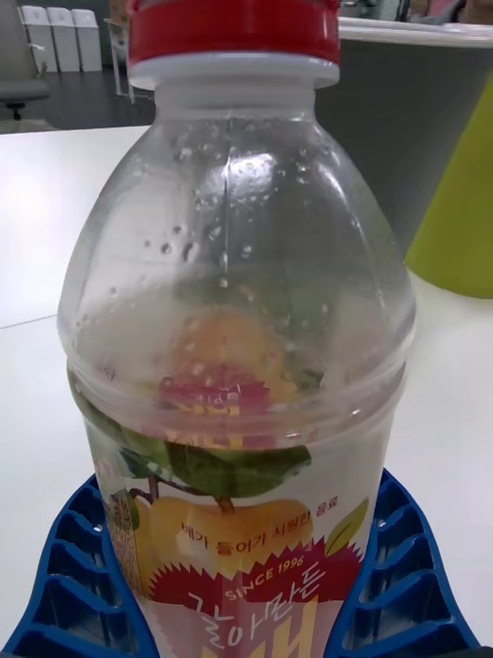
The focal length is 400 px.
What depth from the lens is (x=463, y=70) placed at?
7.04 inches

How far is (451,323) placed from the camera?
1.303 ft

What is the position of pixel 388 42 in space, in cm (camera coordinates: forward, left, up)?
(16.1, -5.8, 11.6)

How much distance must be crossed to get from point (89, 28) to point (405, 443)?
575.7 centimetres

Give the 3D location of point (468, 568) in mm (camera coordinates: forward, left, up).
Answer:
(222, -124, -132)

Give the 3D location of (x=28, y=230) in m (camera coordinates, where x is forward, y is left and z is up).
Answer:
(0.481, 0.260, 0.120)

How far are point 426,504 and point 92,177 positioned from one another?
617 mm

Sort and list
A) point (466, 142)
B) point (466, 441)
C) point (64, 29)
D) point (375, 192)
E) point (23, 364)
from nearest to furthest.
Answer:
point (375, 192)
point (466, 441)
point (23, 364)
point (466, 142)
point (64, 29)

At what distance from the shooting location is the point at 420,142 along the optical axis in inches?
7.85

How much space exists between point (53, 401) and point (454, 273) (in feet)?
1.327

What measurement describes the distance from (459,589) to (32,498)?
9.62 inches

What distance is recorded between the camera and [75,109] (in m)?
3.834

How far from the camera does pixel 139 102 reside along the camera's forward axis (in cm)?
421.7

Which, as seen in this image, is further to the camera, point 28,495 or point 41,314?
point 41,314

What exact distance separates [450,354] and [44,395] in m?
0.339

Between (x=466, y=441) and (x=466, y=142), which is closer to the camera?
(x=466, y=441)

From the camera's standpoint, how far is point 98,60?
467.1 centimetres

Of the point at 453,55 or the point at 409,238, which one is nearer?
the point at 453,55

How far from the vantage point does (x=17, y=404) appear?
0.940ft

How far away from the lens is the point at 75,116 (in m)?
3.651

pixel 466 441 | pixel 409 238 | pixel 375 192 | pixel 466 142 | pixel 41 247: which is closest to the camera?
pixel 375 192

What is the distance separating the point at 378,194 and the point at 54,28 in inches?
218.99

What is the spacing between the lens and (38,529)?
223 mm
